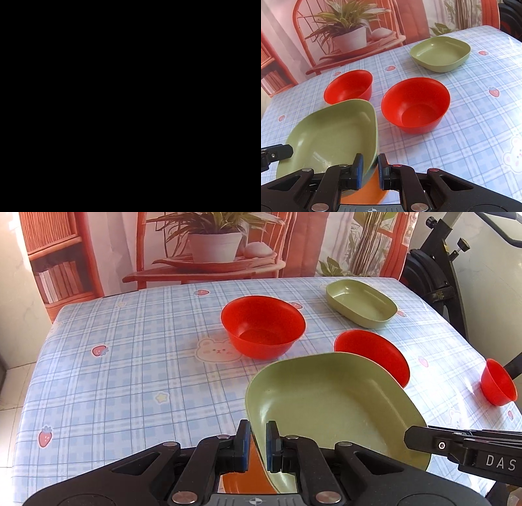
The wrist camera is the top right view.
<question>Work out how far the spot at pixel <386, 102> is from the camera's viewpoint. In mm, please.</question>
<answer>307 mm</answer>
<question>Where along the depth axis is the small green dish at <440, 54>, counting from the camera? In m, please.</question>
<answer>0.446 m</answer>
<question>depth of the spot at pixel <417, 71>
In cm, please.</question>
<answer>42.5 cm</answer>
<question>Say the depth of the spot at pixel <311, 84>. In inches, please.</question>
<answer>21.1 in</answer>
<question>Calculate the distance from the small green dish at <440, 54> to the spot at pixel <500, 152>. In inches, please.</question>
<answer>12.2 in</answer>
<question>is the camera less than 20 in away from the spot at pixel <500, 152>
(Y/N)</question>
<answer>Y</answer>
